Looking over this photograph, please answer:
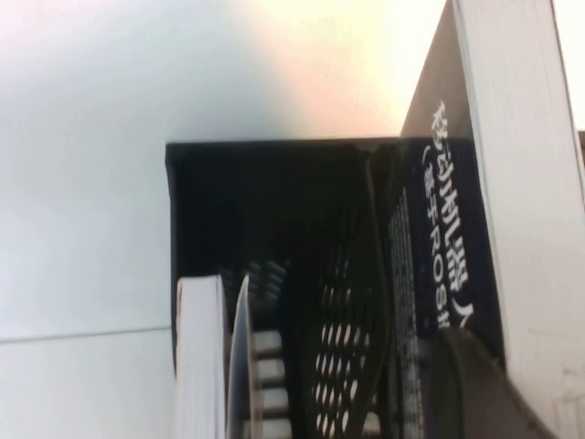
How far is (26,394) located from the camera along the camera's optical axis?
435mm

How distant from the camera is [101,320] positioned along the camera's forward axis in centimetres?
47.2

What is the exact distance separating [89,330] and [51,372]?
1.67 inches

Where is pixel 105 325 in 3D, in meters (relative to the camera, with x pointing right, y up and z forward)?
(-0.155, -0.079, 0.471)

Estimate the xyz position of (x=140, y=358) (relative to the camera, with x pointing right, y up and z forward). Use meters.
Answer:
(-0.124, -0.105, 0.464)

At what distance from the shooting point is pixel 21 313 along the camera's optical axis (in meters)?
0.461

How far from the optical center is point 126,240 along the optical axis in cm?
50.4

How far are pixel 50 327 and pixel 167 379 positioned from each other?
0.105 metres

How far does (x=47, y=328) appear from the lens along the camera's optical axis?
1.512 feet

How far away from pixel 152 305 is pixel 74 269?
75mm

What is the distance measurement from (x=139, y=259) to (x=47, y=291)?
79mm

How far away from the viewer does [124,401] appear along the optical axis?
0.446 metres

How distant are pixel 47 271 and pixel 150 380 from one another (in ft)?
0.432

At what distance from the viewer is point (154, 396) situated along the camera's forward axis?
45.1 cm

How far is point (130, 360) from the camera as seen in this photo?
46.2 cm

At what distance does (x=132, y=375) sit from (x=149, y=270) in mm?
94

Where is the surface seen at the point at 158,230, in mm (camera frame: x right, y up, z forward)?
(-119, 2, 507)

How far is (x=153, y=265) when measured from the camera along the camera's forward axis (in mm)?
502
